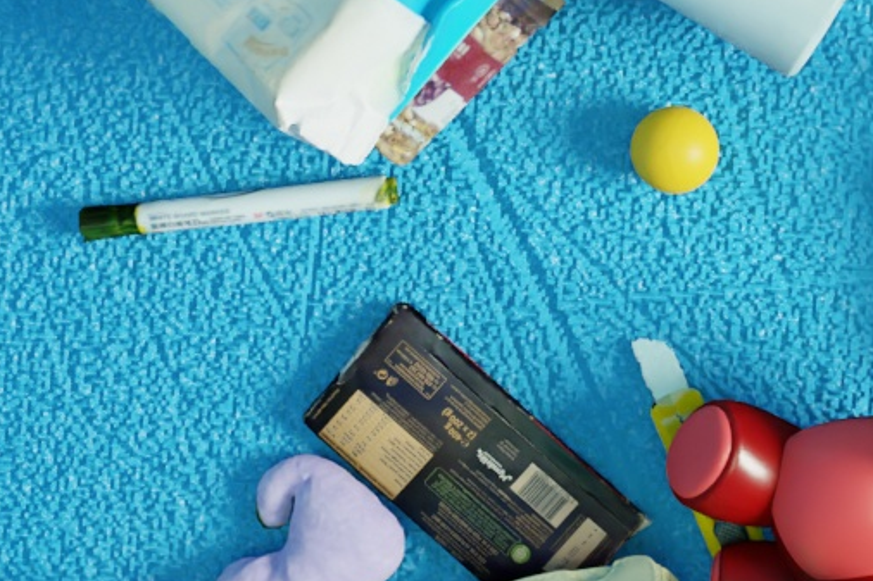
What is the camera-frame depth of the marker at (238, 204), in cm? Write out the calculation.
Opposite edges: (79, 224), (400, 190)
True size across the view ≈ 14.9 cm
Size in pixels = √((400 − 79)² + (224 − 190)²) = 323 px
Focal length ≈ 1580 px
Depth = focal length × true size / size in pixels = 1580 × 14.9 / 323 = 72.9 cm
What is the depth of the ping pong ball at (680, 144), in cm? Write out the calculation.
Opposite edges: (629, 149), (720, 149)
True size across the view ≈ 4.1 cm
Size in pixels = 720 − 629 = 91 px
Depth = focal length × true size / size in pixels = 1580 × 4.1 / 91 = 71.2 cm
